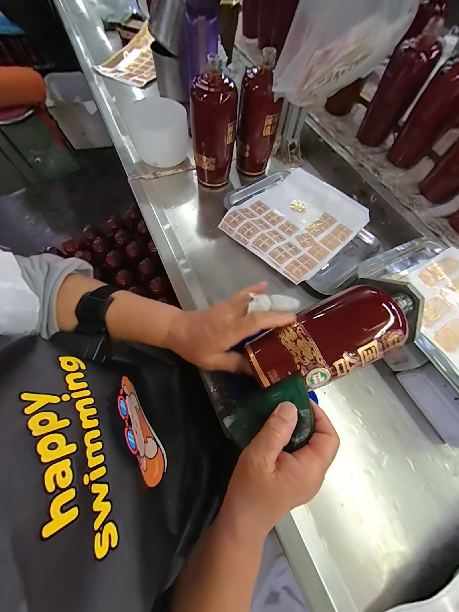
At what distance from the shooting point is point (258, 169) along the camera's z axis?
0.514 meters

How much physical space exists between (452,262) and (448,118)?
0.318 meters

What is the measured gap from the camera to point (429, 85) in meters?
0.419

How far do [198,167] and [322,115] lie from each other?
0.429 m

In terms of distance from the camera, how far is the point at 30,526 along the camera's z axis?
11.5cm

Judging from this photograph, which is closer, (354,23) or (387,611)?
(387,611)

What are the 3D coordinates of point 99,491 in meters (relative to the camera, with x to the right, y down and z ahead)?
(-0.097, 0.139, 0.160)

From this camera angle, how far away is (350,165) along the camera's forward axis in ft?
1.623

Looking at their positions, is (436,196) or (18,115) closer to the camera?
(436,196)

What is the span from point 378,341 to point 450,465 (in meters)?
0.246

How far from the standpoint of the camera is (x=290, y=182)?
491 millimetres

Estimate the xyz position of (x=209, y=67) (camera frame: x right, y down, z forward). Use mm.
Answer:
(-31, -375, 338)

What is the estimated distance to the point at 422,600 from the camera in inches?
8.63

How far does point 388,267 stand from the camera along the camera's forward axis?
353 mm

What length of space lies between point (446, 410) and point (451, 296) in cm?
17.6

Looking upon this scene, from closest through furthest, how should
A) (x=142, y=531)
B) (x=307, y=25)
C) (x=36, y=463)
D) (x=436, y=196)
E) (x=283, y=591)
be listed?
1. (x=36, y=463)
2. (x=142, y=531)
3. (x=307, y=25)
4. (x=436, y=196)
5. (x=283, y=591)

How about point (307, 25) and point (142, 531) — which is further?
point (307, 25)

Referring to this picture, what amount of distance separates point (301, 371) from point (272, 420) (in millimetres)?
55

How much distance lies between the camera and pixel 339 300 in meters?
0.244

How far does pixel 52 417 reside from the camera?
0.529ft

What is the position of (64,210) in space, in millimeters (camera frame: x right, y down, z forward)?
(-899, -517, 1166)

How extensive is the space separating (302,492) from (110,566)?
0.141 m

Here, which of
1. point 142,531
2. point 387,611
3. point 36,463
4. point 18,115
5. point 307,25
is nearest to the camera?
point 36,463
